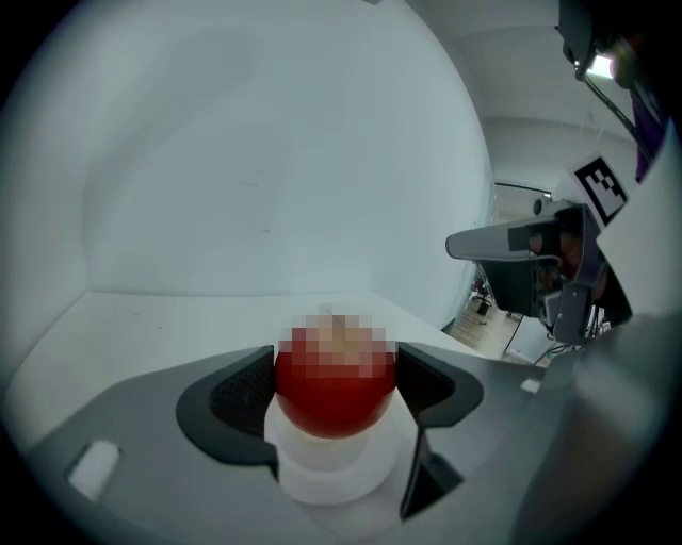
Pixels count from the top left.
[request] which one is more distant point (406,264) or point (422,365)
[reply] point (406,264)
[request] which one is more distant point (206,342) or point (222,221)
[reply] point (222,221)
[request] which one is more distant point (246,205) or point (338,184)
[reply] point (338,184)
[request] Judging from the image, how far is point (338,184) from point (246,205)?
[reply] approximately 22.7 cm
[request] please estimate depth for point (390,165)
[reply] approximately 45.5 cm
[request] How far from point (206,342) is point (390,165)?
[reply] approximately 63.7 cm
